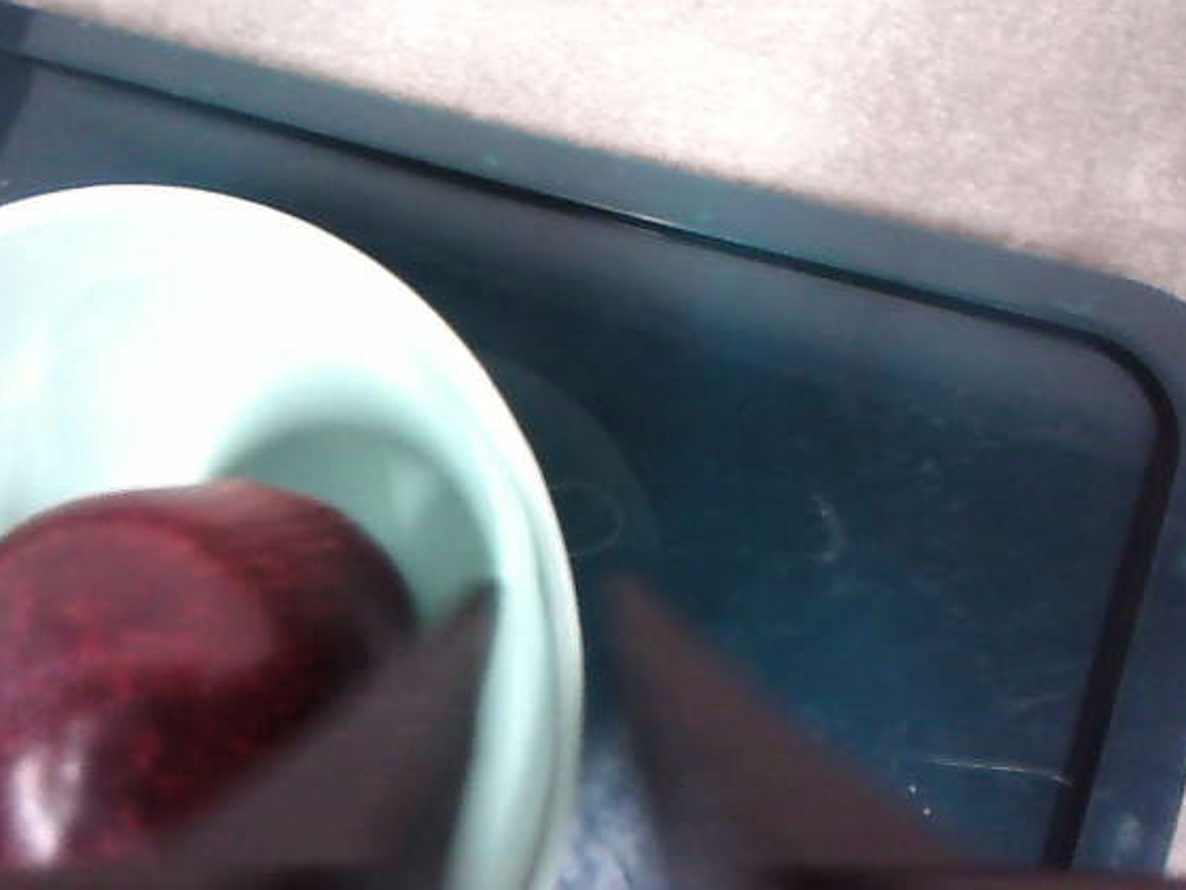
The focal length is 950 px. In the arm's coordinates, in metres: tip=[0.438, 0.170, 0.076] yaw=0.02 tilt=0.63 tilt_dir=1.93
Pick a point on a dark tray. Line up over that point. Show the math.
Dark tray: at (903, 456)
Going straight down, the gripper lands at: (558, 608)
Offset right in the image ≈ 0.047 m
Offset up in the image ≈ 0.024 m
Image right, in the arm's axes = (cos(yaw), sin(yaw)) = (cos(0.02), sin(0.02)) = (1.000, 0.020)
Image up, in the arm's axes = (-sin(yaw), cos(yaw)) = (-0.020, 1.000)
Move = offset right * image right + offset up * image up = 0.047 * (1.000, 0.020) + 0.024 * (-0.020, 1.000) = (0.047, 0.025) m
New position = tip + move = (0.438, 0.170) + (0.047, 0.025) = (0.485, 0.195) m
Length of the move = sqrt(0.047^2 + 0.025^2) = 0.053 m
Lined up already (within 0.02 m)? 0.053 >= 0.02, so no
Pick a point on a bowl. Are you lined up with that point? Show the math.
Bowl: at (83, 340)
Going straight down, the gripper lands at: (558, 608)
Offset right in the image ≈ -0.072 m
Offset up in the image ≈ 0.038 m
Image right, in the arm's axes = (cos(yaw), sin(yaw)) = (cos(0.02), sin(0.02)) = (1.000, 0.020)
Image up, in the arm's axes = (-sin(yaw), cos(yaw)) = (-0.020, 1.000)
Move = offset right * image right + offset up * image up = -0.072 * (1.000, 0.020) + 0.038 * (-0.020, 1.000) = (-0.073, 0.037) m
New position = tip + move = (0.438, 0.170) + (-0.073, 0.037) = (0.365, 0.207) m
Length of the move = sqrt((-0.073)^2 + 0.037^2) = 0.082 m
Lined up (within 0.02 m)? 0.082 >= 0.02, so no
